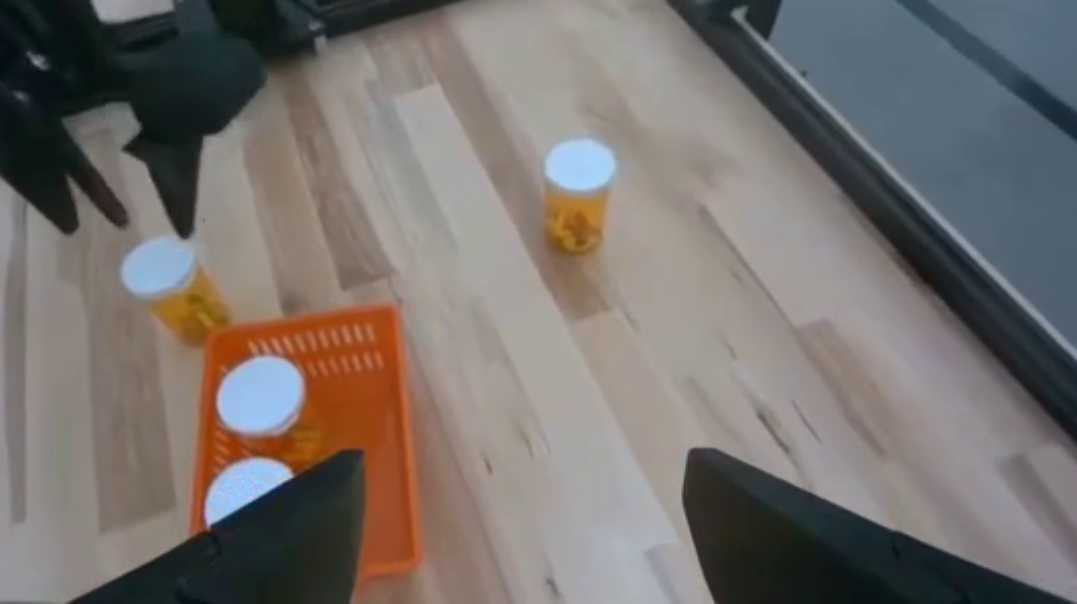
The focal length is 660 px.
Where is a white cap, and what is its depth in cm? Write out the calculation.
Location: (252, 477)
Endpoints: (205, 504), (277, 463)
Size in the image = √((277 − 205)² + (504 − 463)²) = 83 px
True size ≈ 3.8 cm
Distance = focal length × true size / size in the image = 660 × 3.8 / 83 = 30.2 cm
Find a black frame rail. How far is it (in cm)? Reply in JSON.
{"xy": [1041, 363], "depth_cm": 37.2}
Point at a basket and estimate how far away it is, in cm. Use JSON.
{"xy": [343, 345], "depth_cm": 39.6}
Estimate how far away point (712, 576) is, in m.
0.096
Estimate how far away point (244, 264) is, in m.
0.478
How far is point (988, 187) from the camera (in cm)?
156.2
